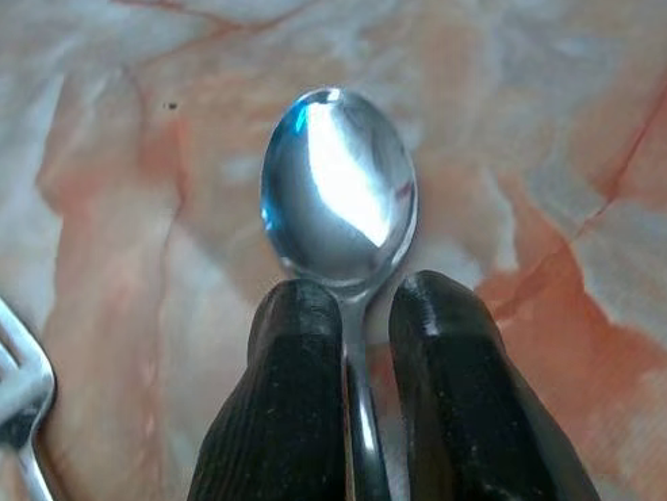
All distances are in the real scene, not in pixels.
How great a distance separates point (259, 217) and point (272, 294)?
0.186 feet

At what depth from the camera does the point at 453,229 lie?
14.6 cm

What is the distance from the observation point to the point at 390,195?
0.490ft

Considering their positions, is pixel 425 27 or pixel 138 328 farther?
pixel 425 27

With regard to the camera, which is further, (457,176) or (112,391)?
(457,176)

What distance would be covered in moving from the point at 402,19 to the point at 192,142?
0.087m

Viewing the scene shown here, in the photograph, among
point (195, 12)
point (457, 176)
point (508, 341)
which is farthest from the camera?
point (195, 12)

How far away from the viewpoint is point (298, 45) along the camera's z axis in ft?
0.649

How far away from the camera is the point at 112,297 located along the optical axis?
0.150m

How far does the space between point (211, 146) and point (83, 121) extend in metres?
0.053

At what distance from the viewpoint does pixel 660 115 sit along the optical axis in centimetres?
16.0

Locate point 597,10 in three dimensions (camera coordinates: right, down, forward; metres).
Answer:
(0.089, -0.081, 0.188)

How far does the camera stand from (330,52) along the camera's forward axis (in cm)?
19.4

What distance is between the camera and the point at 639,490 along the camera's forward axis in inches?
4.25

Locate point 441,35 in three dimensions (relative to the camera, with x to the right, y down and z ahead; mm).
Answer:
(37, -74, 190)

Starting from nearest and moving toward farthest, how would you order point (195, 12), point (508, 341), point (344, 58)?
point (508, 341), point (344, 58), point (195, 12)

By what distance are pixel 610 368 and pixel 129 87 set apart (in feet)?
0.587

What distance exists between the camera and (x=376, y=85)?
18.1 cm

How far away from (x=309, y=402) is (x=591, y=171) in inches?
4.82

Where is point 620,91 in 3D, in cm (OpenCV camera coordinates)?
(8.7, -4.8, 16.7)

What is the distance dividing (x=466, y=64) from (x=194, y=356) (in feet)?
0.415

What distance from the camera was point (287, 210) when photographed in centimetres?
15.1

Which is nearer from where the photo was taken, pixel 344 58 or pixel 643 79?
pixel 643 79
